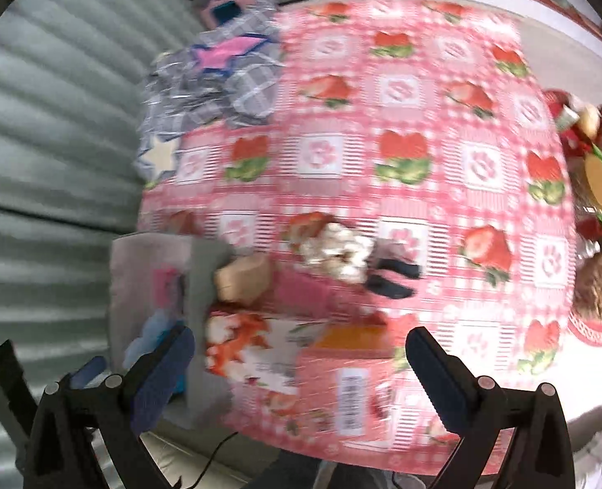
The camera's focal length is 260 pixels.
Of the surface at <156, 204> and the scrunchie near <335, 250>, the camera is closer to the scrunchie near <335, 250>.
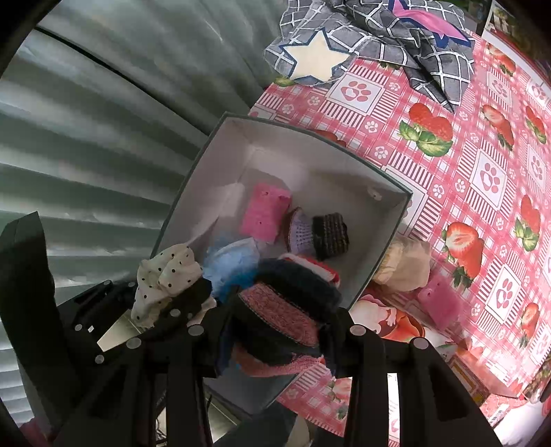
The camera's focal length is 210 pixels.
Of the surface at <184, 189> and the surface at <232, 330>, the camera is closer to the surface at <232, 330>.
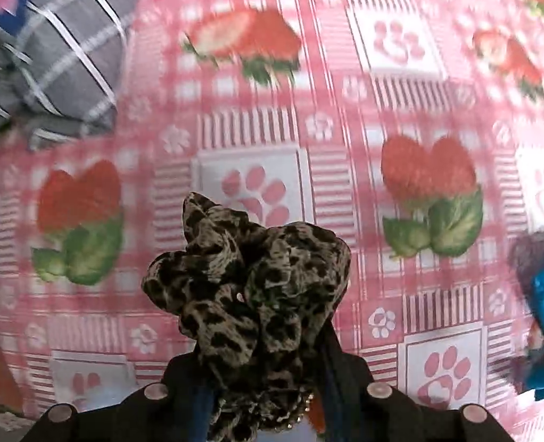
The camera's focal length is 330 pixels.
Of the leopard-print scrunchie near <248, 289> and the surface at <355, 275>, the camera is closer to the leopard-print scrunchie near <248, 289>.
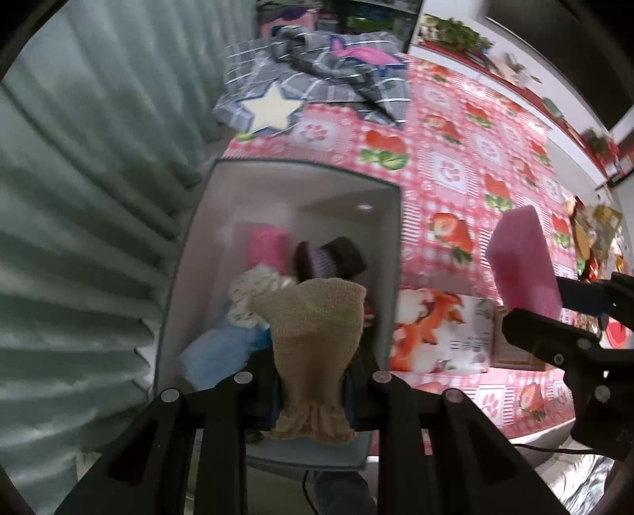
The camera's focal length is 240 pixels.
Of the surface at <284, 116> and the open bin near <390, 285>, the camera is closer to the open bin near <390, 285>.
